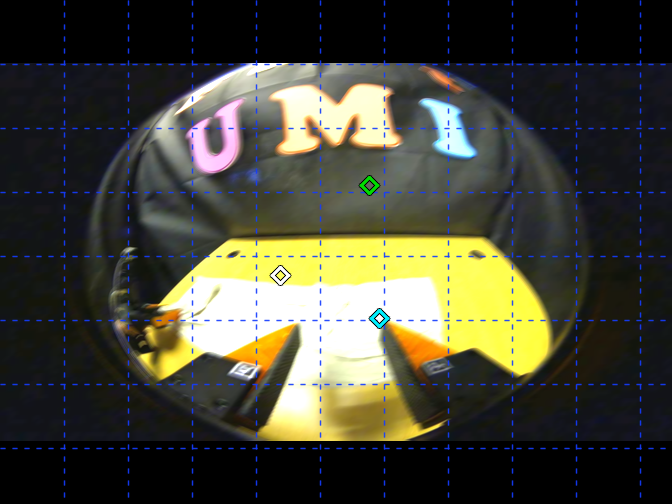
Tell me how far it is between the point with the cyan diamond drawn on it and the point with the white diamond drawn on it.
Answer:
29.6 cm.
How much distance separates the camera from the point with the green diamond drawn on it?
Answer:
46.7 cm.
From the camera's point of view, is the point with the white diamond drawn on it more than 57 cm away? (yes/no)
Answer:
No.
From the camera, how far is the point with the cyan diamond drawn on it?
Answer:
26.2 cm.
